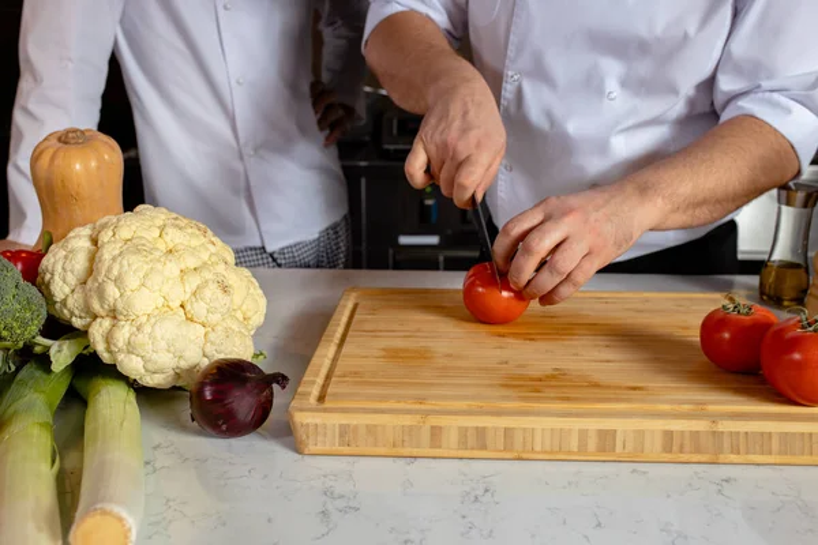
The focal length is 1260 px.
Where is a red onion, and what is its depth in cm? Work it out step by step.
Position in the image: (233, 397)
Endpoints: (191, 413), (286, 376)
Apparent size = sqrt((286 - 191)^2 + (413 - 376)^2) = 102 px
True size: about 8.6 cm
Distance from the camera = focal length * true size / apparent size = 1260 * 8.6 / 102 = 106.2 cm
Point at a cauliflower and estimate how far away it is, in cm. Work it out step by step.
Position in the image: (153, 294)
Endpoints: (44, 259), (254, 330)
Apparent size = sqrt((254 - 44)^2 + (330 - 259)^2) = 222 px
True size: about 19.4 cm
Distance from the camera = focal length * true size / apparent size = 1260 * 19.4 / 222 = 110.1 cm
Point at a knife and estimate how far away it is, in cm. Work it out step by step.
Position in the image: (484, 235)
Endpoints: (473, 196), (499, 288)
Apparent size = sqrt((499 - 473)^2 + (288 - 196)^2) = 96 px
True size: about 9.8 cm
Distance from the camera = focal length * true size / apparent size = 1260 * 9.8 / 96 = 128.6 cm
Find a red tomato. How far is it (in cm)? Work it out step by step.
Position in the image: (735, 335)
Endpoints: (717, 365), (754, 305)
Apparent size = sqrt((754 - 717)^2 + (365 - 305)^2) = 70 px
True size: about 6.5 cm
Distance from the camera = focal length * true size / apparent size = 1260 * 6.5 / 70 = 117.0 cm
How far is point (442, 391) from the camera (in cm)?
112.4
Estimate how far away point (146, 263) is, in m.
1.092
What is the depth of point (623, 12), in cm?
142.1
